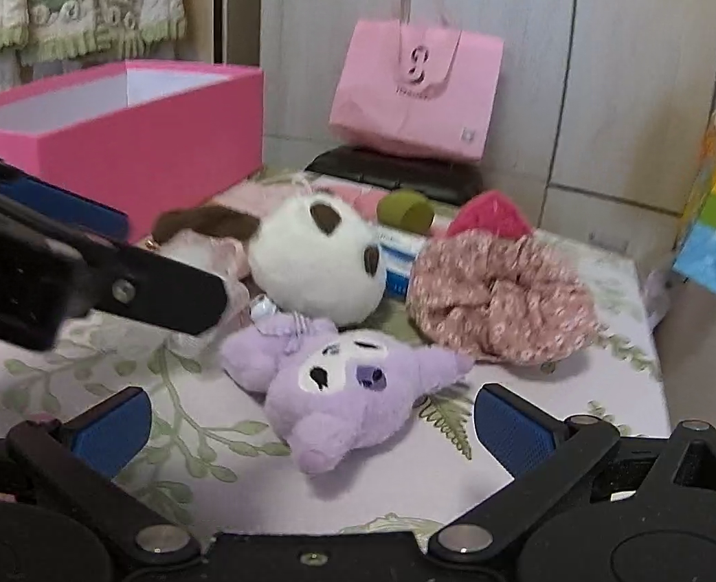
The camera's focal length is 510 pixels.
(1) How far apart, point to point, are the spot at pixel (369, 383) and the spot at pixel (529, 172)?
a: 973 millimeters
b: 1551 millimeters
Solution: a
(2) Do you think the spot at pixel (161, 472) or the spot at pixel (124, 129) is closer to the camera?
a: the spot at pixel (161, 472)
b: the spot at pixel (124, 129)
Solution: a
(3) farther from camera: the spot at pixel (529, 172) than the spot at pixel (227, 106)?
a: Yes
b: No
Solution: a
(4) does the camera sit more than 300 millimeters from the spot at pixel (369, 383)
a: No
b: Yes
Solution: a
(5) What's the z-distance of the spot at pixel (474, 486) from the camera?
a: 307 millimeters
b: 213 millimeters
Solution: b
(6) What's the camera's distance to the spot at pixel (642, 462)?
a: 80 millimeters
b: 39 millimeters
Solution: a
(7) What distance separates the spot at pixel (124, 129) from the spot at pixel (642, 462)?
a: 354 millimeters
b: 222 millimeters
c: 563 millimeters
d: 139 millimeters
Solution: a
